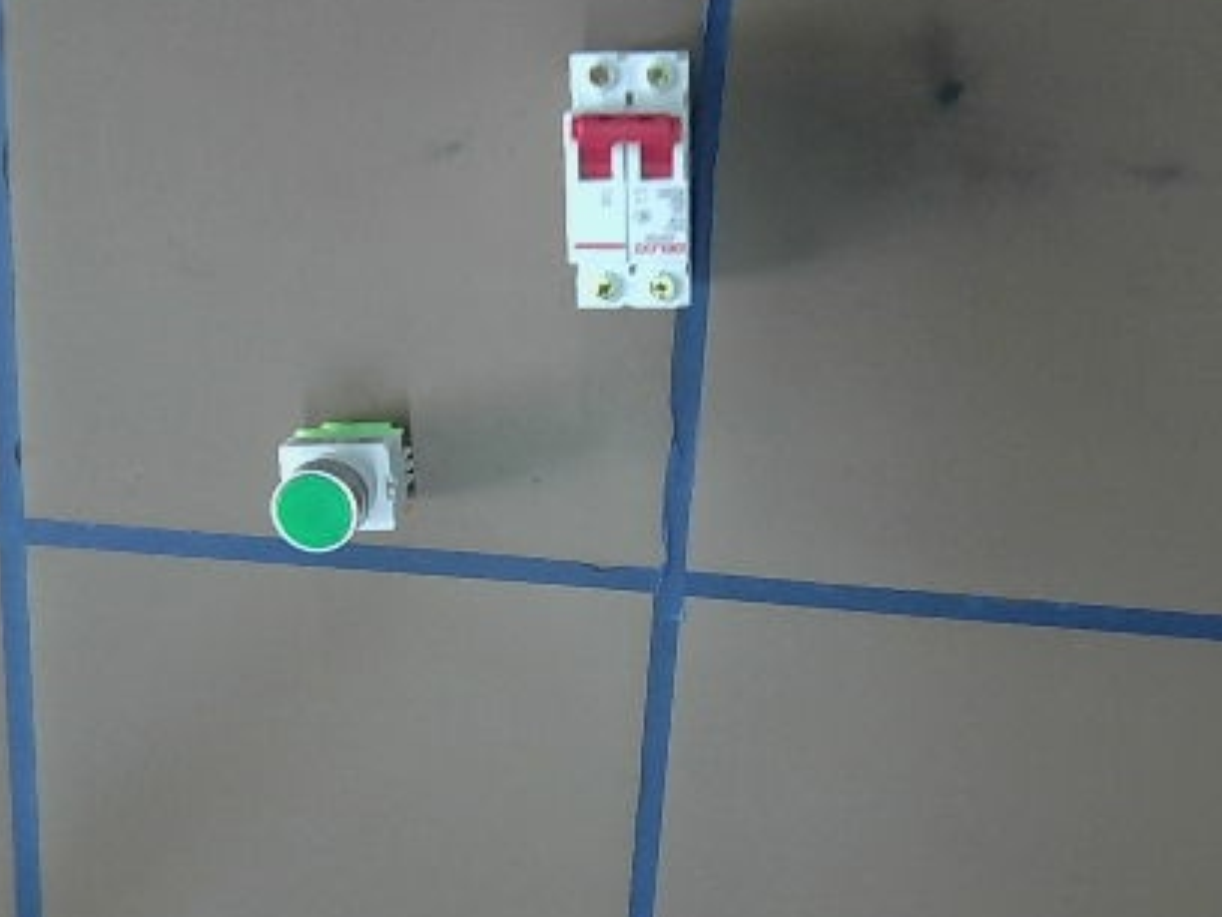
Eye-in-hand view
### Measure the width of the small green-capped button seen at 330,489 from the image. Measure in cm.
2.7 centimetres

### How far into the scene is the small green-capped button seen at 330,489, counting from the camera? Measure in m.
0.427 metres

